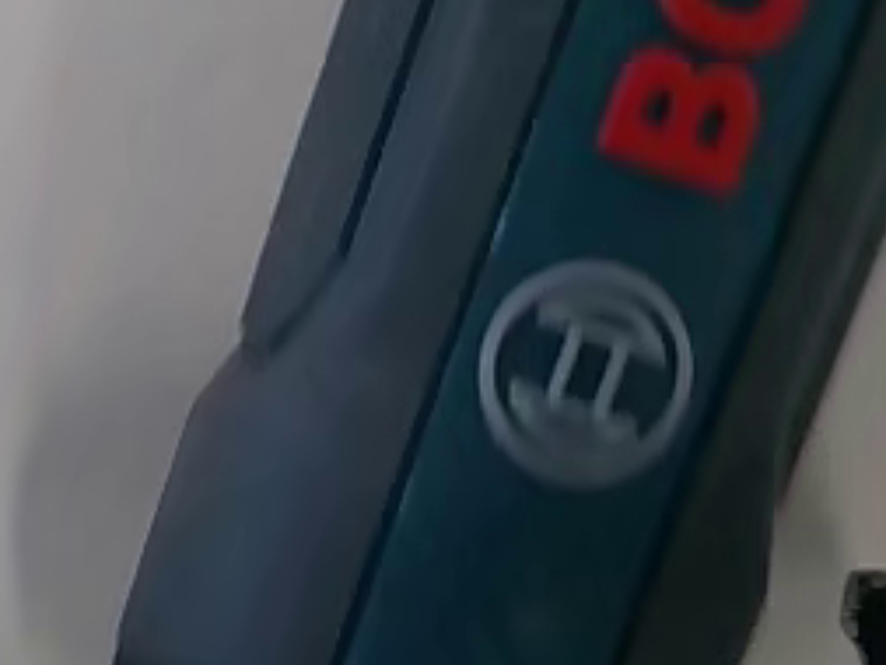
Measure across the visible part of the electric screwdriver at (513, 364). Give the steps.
Actual size ≈ 3.4 cm
Edge pixels: (257, 271), (790, 465)
Apparent size = √((790 - 257)² + (465 - 271)²) = 567 px
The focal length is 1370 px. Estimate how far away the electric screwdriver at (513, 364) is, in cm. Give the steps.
Depth = focal length × actual size / apparent size = 1370 × 3.4 / 567 = 8.2 cm
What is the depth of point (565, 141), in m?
0.07
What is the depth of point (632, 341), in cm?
7.4
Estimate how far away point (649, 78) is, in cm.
7.3
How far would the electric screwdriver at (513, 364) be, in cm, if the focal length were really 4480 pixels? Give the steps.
Depth = focal length × actual size / apparent size = 4480 × 3.4 / 567 = 26.9 cm
